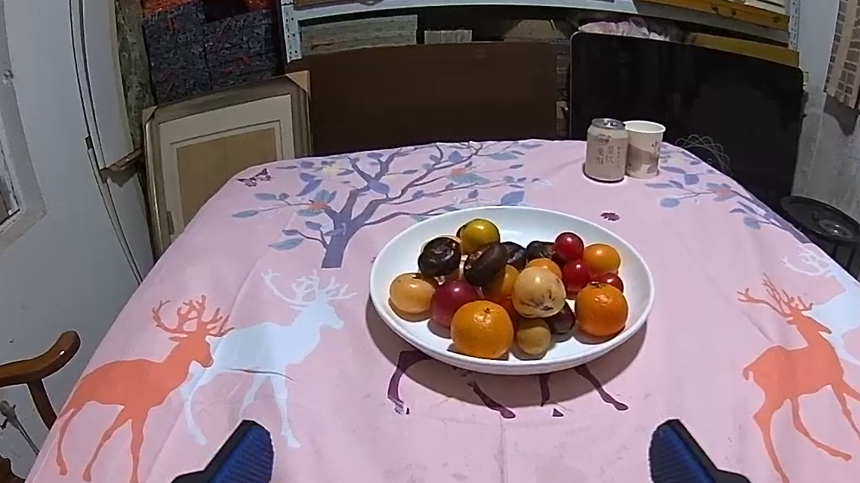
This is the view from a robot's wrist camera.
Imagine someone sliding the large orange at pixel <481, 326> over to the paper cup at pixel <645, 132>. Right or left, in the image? right
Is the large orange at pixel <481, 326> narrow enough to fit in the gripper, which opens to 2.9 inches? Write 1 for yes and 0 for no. 1
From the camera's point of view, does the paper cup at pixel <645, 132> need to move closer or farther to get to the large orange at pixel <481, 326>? closer
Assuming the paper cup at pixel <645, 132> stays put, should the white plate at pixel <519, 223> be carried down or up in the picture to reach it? up
